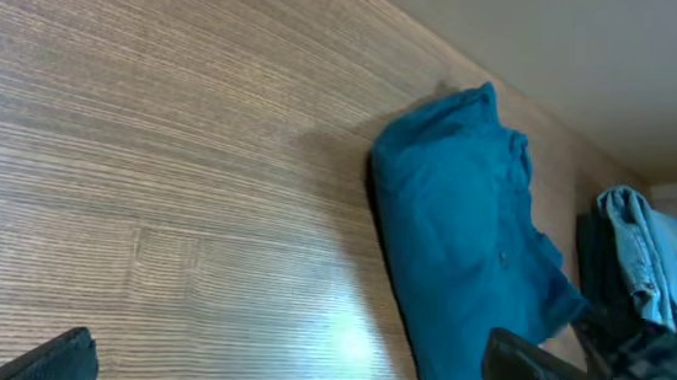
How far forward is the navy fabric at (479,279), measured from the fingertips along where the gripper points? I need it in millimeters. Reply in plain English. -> Looks like 210 mm.
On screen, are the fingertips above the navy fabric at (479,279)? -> No.
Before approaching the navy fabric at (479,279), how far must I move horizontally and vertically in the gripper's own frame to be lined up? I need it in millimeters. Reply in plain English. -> Move the gripper 161 mm to the right and 136 mm down.
